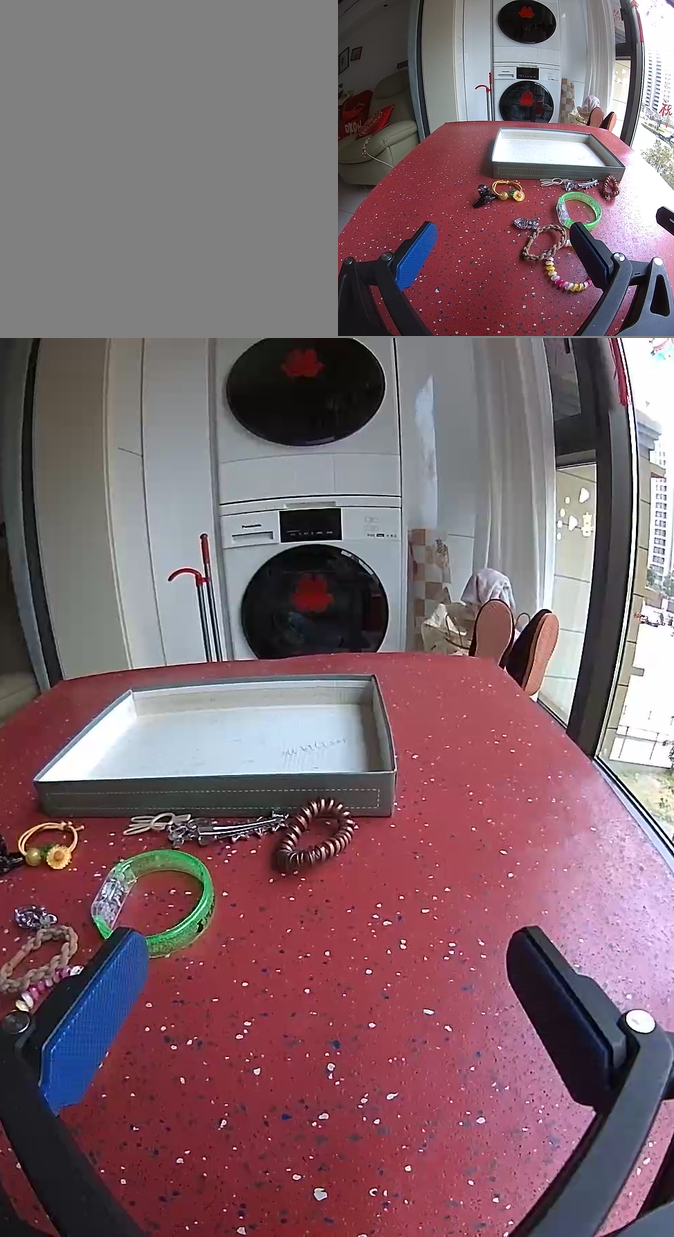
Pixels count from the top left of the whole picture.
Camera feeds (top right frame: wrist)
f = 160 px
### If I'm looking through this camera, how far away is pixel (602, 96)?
I'd estimate 109.1cm.

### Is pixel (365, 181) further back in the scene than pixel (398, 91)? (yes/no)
no

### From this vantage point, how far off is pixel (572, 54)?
Around 114.8cm.

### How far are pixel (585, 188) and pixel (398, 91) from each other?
That's roughly 177.5cm.

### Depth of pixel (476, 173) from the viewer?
32.4cm from the camera.

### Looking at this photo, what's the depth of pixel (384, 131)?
Roughly 84.1cm.

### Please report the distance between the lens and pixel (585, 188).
About 27.8cm from the camera.

